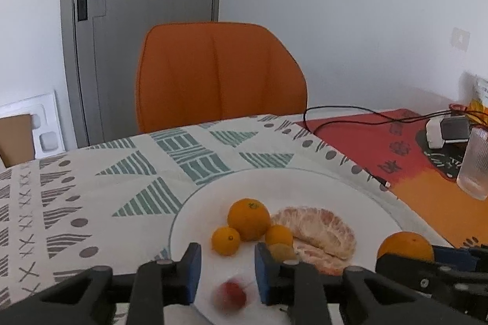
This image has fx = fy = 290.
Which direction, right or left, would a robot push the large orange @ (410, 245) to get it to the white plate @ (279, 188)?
Left.

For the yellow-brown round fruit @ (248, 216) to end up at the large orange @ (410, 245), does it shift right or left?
Right.

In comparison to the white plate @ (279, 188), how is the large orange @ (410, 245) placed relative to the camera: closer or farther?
Closer.

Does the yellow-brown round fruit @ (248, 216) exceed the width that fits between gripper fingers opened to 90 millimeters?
No.

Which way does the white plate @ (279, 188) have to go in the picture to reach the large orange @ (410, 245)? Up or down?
Down.

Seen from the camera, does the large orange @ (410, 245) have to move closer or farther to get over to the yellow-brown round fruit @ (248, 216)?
Farther.

